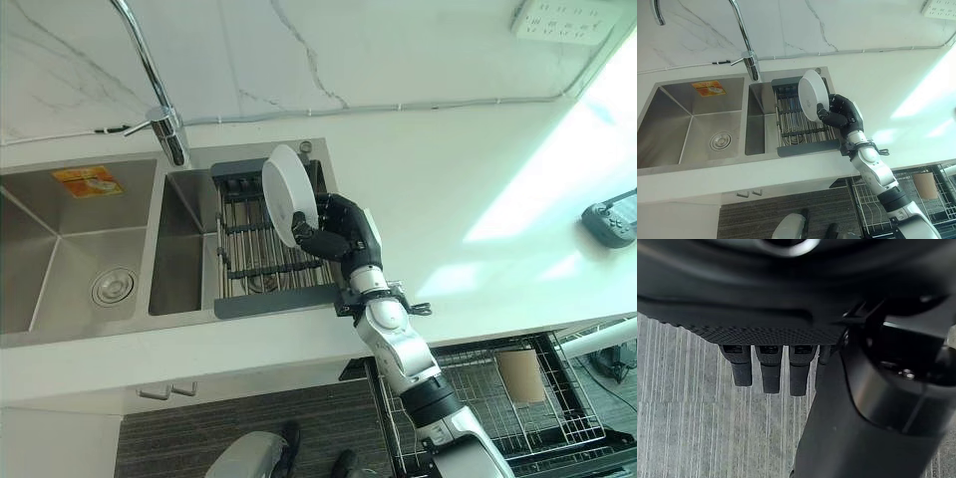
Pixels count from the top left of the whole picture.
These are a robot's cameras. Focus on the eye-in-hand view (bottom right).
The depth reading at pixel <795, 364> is thirteen centimetres.
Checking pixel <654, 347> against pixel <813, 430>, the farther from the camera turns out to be pixel <654, 347>.
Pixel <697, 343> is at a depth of sixty-eight centimetres.
